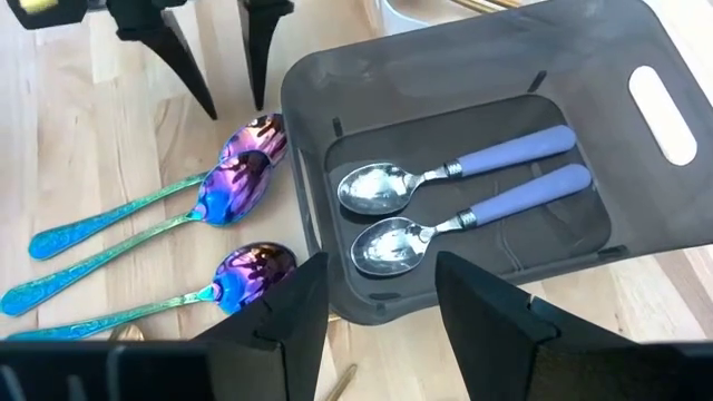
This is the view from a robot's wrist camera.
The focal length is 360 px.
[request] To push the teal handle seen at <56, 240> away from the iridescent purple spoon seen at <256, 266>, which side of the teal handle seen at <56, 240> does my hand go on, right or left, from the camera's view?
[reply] right
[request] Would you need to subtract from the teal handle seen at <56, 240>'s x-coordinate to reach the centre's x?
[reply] no
